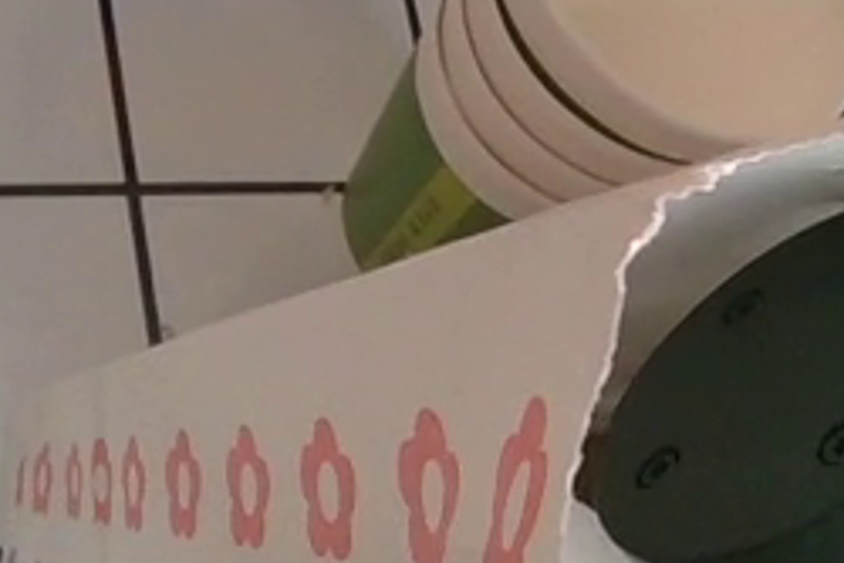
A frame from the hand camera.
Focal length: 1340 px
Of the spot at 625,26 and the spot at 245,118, the spot at 625,26 is higher.
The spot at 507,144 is 11.7 centimeters above the work surface.
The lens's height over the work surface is 35.0 centimeters.
